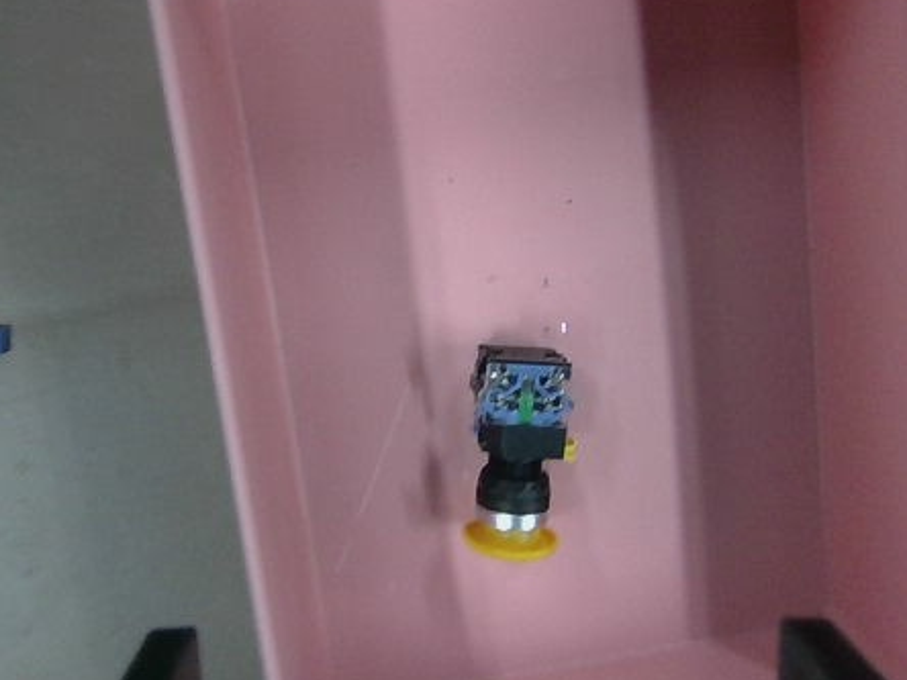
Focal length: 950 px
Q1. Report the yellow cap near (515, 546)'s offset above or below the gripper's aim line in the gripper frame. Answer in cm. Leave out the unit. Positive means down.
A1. +5.6

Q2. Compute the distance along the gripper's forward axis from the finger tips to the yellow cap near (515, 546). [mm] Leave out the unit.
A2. 197

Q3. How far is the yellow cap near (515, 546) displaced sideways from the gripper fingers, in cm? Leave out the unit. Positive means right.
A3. +2.6

